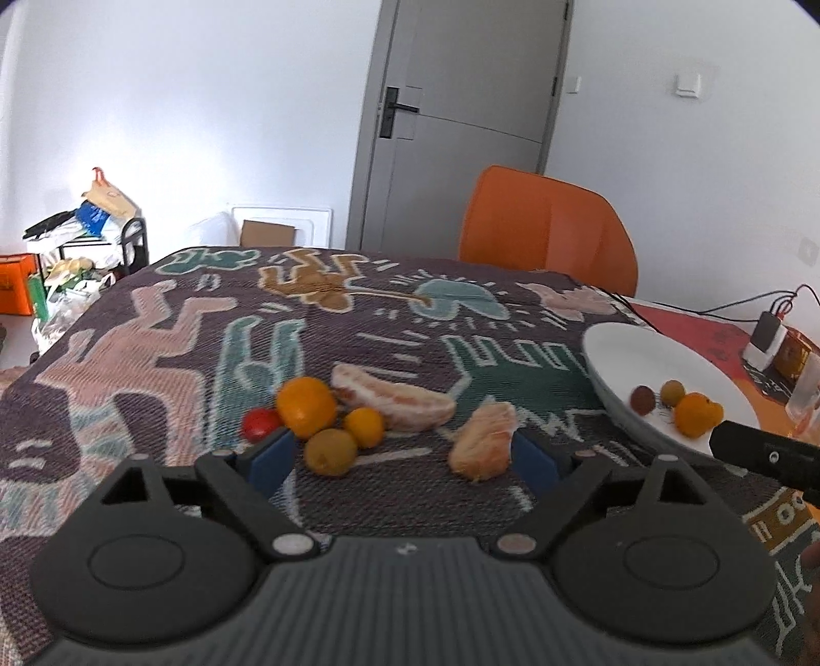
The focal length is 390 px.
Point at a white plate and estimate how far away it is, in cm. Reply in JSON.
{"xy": [628, 357], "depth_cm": 33.9}
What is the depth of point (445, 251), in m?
1.77
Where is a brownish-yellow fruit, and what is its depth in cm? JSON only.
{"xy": [331, 449], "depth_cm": 19.0}
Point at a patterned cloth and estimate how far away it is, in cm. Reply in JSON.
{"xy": [195, 340], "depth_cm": 27.6}
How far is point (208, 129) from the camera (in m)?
1.30
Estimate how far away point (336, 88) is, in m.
1.31
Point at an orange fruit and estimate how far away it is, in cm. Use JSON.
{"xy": [306, 403], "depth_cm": 20.6}
